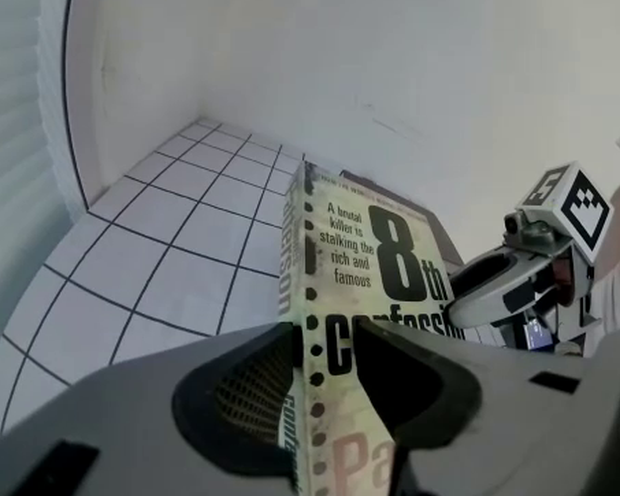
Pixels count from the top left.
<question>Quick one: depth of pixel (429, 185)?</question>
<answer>The depth is 474mm.</answer>
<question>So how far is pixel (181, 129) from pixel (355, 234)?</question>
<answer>Roughly 370mm in a straight line.</answer>
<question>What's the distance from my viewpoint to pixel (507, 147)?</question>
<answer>Approximately 372mm.</answer>
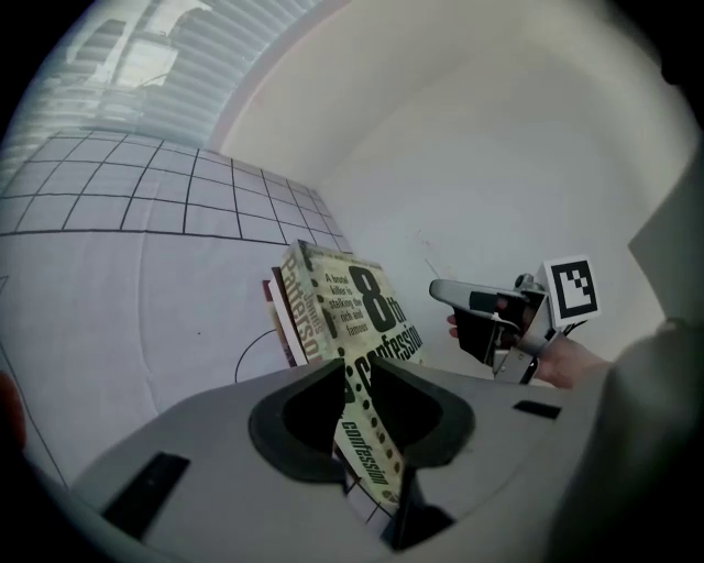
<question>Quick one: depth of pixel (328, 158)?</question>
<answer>The depth is 368mm.</answer>
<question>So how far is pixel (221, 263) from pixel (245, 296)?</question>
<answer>Roughly 44mm in a straight line.</answer>
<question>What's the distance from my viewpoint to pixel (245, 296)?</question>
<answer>Approximately 148mm.</answer>
